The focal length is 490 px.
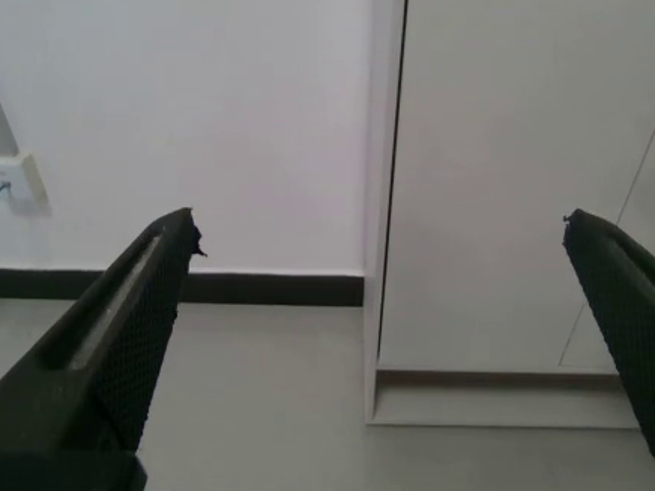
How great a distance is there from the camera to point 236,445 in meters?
0.666

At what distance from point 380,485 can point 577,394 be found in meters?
0.331

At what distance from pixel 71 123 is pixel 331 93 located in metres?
0.367

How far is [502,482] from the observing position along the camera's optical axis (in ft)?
2.069

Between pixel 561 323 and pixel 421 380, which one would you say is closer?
pixel 561 323

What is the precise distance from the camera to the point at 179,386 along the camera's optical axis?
734mm

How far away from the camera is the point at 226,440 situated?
2.197 feet

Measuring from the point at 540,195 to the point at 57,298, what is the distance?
785mm

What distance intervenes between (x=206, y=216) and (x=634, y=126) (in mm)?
578

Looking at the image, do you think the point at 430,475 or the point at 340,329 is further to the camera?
the point at 340,329

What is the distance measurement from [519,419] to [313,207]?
433 mm

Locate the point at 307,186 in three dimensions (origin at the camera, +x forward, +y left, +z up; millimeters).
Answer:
(739, 32, 88)

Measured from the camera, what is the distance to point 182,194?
0.750m

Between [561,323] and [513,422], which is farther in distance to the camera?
[513,422]

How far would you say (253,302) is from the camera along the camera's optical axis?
0.848 m

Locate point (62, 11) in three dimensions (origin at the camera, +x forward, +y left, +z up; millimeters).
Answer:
(610, 330, 292)

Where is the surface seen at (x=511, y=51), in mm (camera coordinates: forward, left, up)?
(388, -148, 156)

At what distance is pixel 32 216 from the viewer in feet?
2.540

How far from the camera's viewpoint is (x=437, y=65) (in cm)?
39.4

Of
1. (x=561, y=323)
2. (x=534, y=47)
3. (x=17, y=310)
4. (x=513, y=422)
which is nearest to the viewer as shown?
(x=534, y=47)

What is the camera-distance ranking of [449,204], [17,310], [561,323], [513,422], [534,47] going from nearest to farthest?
[534,47], [449,204], [561,323], [513,422], [17,310]

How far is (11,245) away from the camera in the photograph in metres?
0.804

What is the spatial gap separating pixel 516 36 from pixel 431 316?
0.306m
